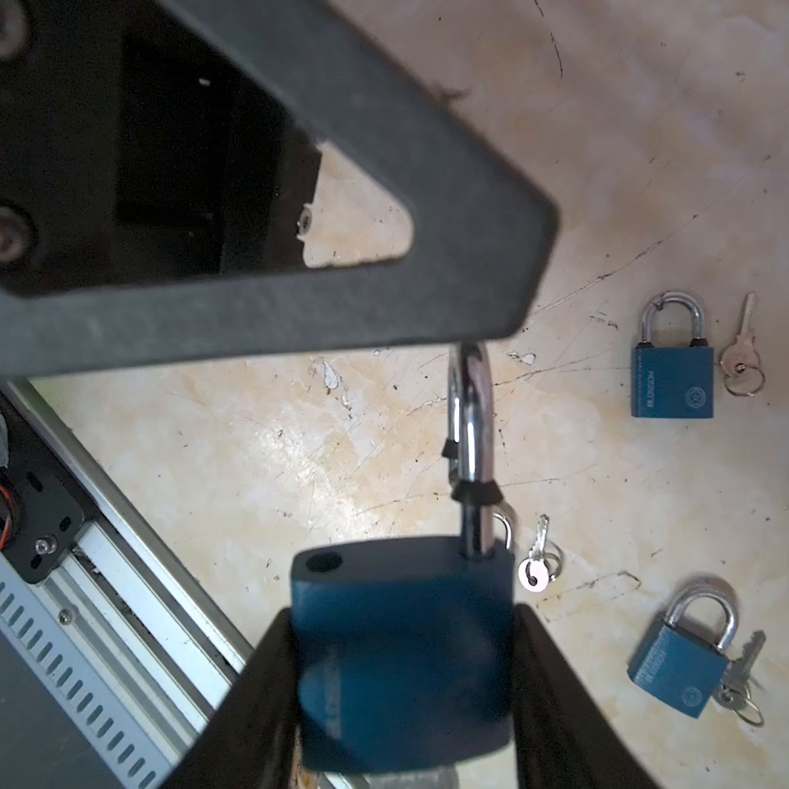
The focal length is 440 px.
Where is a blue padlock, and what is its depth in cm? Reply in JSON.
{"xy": [672, 382], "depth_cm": 22.6}
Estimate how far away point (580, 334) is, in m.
0.246
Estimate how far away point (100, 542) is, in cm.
30.2
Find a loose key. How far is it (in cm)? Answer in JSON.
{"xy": [534, 567], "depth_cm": 25.2}
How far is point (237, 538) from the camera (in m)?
0.287
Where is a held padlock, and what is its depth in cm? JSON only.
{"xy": [400, 655], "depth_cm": 8.3}
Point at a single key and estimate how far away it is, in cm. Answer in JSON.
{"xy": [741, 343], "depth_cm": 23.0}
